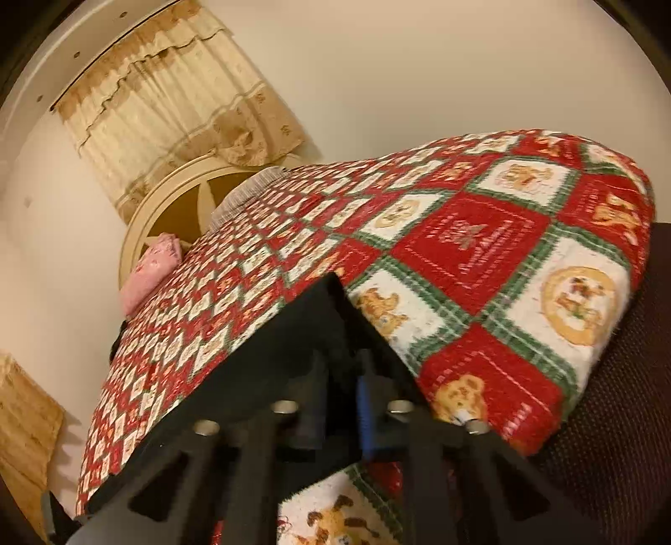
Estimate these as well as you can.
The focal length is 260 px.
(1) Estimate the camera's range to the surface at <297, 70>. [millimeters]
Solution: 1423 mm
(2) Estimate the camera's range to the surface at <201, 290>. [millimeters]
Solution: 664 mm
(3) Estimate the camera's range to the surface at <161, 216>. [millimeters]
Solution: 1484 mm
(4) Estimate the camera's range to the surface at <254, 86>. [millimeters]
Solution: 1362 mm
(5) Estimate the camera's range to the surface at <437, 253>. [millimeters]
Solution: 169 mm
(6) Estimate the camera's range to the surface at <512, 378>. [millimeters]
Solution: 89 mm
